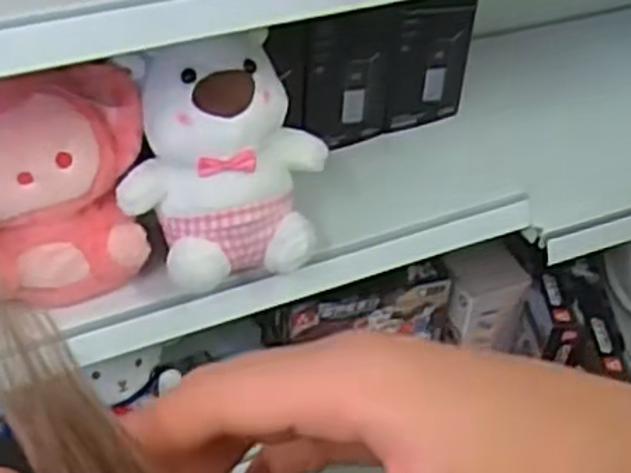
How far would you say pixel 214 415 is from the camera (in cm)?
24.5

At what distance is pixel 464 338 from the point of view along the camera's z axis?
1212 mm

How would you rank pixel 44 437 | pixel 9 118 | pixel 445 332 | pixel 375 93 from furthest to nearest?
pixel 445 332 > pixel 375 93 > pixel 9 118 > pixel 44 437

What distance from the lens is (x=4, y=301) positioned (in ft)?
2.594

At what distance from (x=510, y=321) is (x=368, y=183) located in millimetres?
375

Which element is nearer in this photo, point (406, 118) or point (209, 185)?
point (209, 185)

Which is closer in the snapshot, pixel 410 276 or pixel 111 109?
pixel 111 109

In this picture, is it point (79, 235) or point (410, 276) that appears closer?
point (79, 235)

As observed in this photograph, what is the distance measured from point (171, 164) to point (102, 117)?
0.234 feet

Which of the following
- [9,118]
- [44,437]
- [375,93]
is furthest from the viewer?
[375,93]

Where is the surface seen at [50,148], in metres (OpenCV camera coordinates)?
(-0.222, -0.074, 0.741)

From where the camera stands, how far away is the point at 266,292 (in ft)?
2.841

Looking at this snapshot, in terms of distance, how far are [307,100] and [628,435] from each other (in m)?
0.769

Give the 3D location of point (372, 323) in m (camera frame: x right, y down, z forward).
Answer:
(0.074, 0.112, 1.146)

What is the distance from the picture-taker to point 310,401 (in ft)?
0.796

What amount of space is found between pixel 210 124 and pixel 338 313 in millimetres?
426

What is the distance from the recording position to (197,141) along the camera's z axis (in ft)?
2.457

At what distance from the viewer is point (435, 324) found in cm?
118.7

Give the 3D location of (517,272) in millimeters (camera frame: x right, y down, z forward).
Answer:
(282, 50, 1238)

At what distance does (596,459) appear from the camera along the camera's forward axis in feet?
0.777

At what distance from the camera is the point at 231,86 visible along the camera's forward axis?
0.749m

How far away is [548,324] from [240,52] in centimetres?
63.2

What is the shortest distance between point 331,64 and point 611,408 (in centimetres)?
76.7
